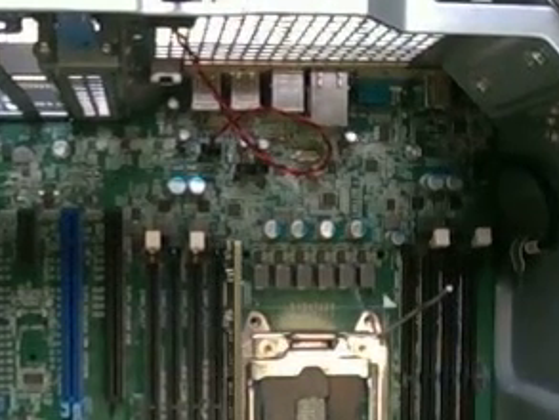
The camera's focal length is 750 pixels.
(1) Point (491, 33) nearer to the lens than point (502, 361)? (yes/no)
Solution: Yes
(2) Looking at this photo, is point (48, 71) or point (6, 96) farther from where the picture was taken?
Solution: point (6, 96)
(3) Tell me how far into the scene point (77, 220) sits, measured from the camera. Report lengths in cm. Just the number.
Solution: 34.7
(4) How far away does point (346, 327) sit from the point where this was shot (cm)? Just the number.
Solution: 37.3
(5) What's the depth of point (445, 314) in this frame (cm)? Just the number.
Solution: 38.0
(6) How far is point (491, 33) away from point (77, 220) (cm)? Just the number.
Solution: 19.7
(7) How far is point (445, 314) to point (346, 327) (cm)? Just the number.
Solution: 4.9
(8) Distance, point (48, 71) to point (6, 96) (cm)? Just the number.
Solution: 4.9
